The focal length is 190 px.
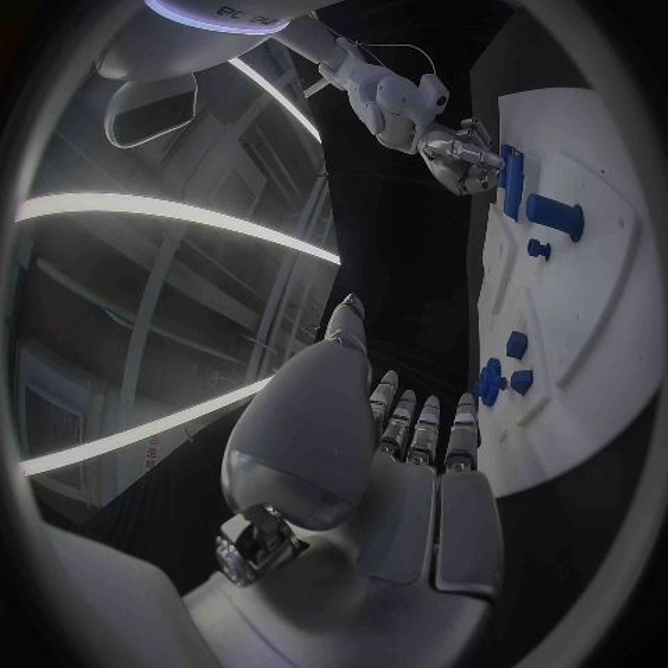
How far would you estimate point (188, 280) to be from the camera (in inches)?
69.36

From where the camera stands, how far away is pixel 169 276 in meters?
1.54

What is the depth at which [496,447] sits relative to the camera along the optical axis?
16.7cm

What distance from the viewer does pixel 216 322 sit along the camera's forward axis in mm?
2195

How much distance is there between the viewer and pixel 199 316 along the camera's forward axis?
1979 millimetres

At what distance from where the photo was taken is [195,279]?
1.83m

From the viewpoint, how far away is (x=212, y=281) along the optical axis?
203.3 cm

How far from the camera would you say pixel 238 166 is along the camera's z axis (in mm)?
1805

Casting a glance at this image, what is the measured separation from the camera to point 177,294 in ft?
5.49
